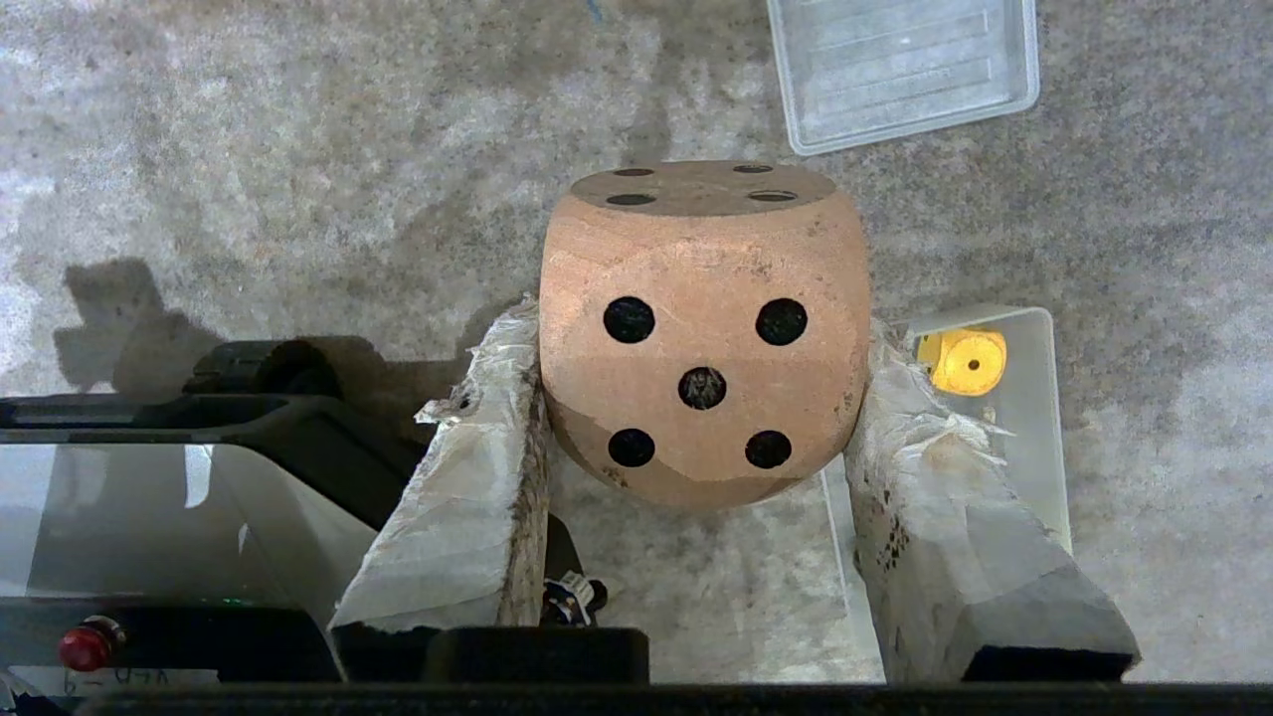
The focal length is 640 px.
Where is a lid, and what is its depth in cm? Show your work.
Position in the image: (900, 65)
Endpoints: (779, 78), (1038, 62)
Size in the image = sqrt((1038 - 779)**2 + (78 - 62)**2) = 259 px
Actual size ~ 19.1 cm
Distance = focal length * actual size / size in the image = 640 * 19.1 / 259 = 47.2 cm
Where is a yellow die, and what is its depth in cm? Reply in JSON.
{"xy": [962, 362], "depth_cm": 48.0}
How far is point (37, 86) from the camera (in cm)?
53.0
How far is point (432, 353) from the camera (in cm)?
56.5
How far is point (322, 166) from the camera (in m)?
0.531
